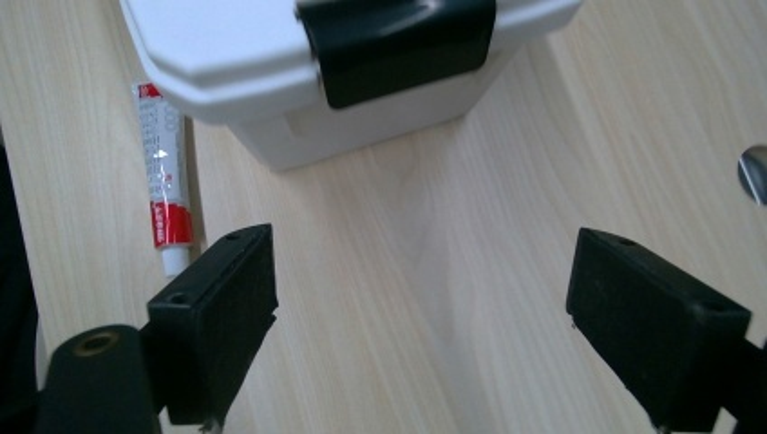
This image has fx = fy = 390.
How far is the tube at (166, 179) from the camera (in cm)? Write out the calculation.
True size: about 2.3 cm
Edge pixels: (147, 182), (186, 177)
Apparent size = sqrt((186 - 147)^2 + (182 - 177)^2) = 39 px
Distance from the camera = focal length * true size / apparent size = 390 * 2.3 / 39 = 23.0 cm
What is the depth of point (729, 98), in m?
0.313
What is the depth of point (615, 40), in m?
0.312
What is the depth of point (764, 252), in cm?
29.5
